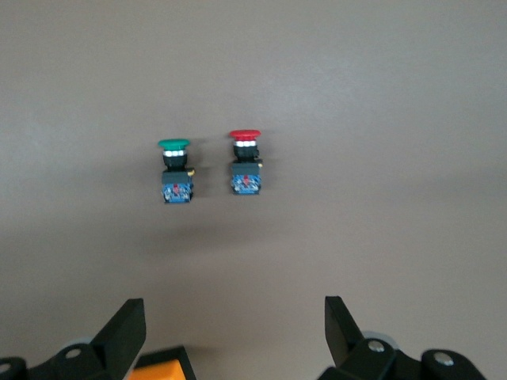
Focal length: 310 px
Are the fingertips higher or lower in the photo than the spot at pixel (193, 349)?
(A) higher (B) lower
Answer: A
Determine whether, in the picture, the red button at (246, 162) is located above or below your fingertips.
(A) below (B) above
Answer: B
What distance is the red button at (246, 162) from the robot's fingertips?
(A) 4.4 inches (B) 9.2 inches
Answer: B
